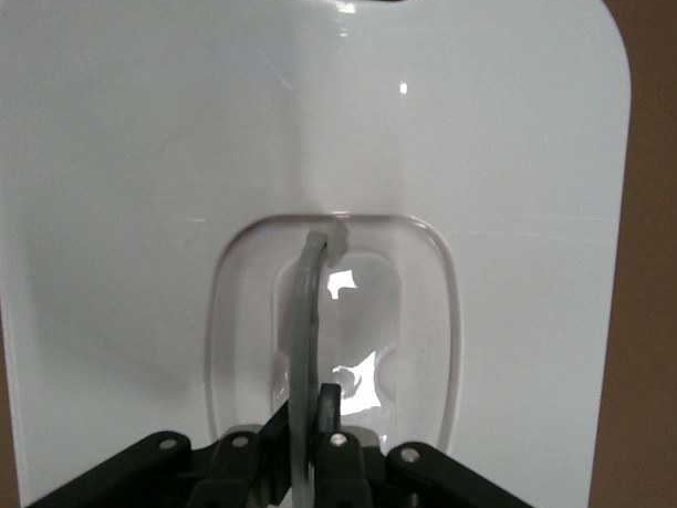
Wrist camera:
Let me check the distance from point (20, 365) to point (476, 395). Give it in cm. 18 cm
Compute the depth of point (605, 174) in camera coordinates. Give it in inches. 7 in
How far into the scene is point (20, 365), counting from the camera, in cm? 16 cm
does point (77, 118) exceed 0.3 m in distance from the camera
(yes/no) no
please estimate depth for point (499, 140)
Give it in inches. 6 in
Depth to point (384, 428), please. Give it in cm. 18 cm
